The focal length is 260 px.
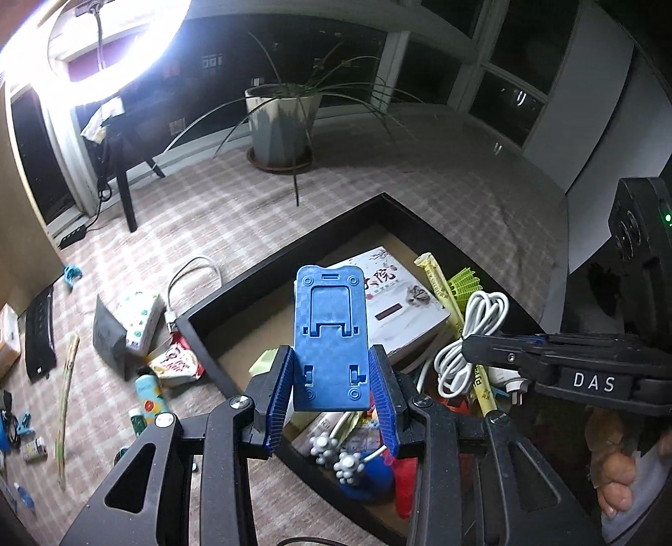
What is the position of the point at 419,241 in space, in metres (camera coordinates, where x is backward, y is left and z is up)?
(-0.352, -0.126, 0.059)

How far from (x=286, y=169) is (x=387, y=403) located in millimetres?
425

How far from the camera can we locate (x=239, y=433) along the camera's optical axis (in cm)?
6.3

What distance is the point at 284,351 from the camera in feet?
0.355

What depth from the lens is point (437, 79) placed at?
84.4 cm

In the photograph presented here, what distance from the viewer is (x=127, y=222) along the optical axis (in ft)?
1.043

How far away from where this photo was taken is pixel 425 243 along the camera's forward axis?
0.347m

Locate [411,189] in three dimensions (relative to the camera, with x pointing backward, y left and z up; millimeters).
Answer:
(-458, -154, 180)

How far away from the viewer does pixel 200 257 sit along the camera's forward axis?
304 millimetres

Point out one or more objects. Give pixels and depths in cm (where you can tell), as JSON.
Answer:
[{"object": "checked-cloth table", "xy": [261, 201], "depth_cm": 37.5}, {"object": "black-walled rectangular tray", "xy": [293, 248], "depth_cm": 28.5}, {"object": "coiled white charging cable", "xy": [453, 358]}, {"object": "flat blue plastic phone stand", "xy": [330, 340], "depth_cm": 11.6}]

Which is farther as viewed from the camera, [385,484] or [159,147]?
[159,147]

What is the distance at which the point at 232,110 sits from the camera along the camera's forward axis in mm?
413

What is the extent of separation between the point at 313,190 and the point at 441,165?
36.3cm

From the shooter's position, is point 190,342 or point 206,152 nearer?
point 190,342

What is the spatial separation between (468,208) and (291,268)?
39.4 cm

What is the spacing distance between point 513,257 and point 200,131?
0.668m

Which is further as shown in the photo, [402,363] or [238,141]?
[238,141]

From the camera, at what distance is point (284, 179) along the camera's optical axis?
1.356 feet
